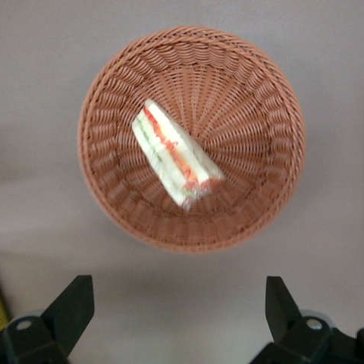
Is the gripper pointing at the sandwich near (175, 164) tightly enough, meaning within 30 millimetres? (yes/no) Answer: no
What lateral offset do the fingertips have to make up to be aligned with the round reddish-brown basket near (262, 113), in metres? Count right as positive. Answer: +0.094
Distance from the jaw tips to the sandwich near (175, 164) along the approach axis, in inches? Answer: 7.1
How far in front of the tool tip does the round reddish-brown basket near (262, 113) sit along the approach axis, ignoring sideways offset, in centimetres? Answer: 26.5
